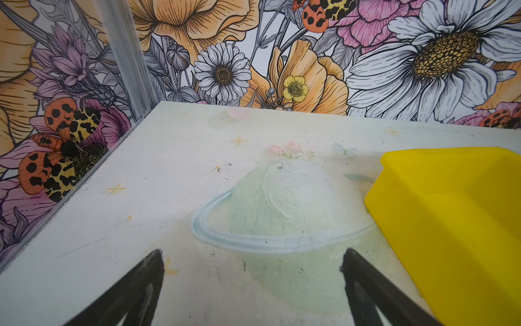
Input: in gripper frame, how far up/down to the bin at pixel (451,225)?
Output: 0.025 m down
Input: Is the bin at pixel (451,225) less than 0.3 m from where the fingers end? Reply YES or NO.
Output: YES
